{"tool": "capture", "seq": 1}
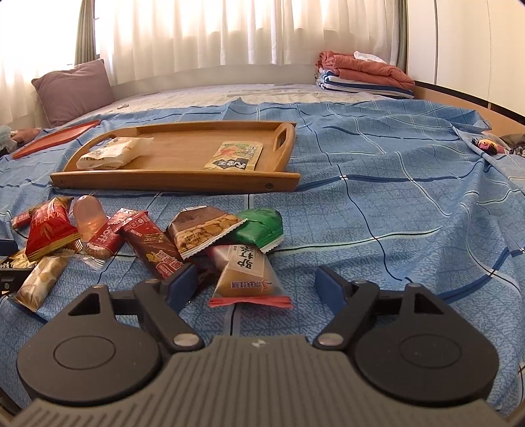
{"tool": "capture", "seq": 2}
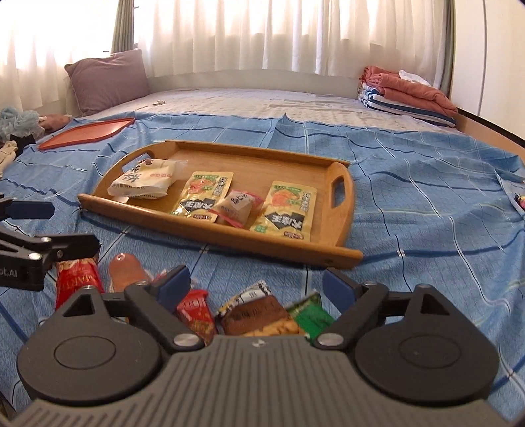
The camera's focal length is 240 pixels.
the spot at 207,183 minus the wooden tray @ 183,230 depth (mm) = 96
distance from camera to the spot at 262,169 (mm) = 409
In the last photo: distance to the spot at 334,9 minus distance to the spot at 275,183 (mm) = 751
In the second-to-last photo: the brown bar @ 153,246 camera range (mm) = 169
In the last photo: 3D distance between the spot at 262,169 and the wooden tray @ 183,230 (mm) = 196
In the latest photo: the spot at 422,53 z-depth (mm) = 1154
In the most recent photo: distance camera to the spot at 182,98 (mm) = 1230
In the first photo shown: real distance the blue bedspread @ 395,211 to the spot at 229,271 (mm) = 182
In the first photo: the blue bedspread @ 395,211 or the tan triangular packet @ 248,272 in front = tan triangular packet
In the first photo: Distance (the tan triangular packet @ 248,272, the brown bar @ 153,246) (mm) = 79
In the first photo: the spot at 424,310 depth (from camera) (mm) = 70
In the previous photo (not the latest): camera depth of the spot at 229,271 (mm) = 138
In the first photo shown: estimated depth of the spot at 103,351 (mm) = 44
